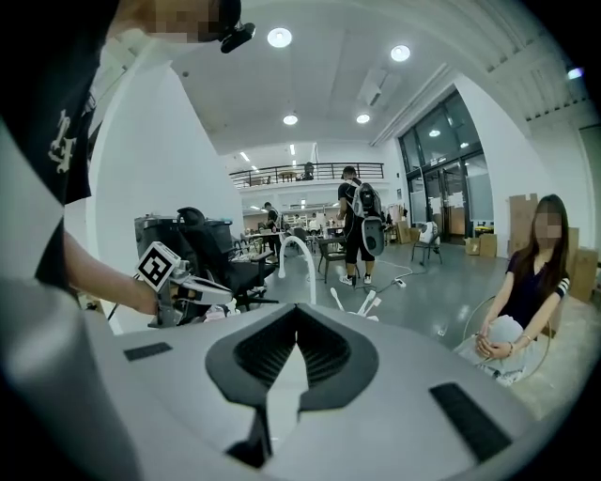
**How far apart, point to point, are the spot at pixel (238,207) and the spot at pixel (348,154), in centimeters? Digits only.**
542.1

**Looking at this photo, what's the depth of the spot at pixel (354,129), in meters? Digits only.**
5.347

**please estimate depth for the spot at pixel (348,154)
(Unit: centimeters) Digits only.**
592.0

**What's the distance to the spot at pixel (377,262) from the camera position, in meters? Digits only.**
2.625

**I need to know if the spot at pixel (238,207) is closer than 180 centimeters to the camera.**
Nope.

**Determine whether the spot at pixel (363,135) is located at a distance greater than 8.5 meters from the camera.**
Nope.

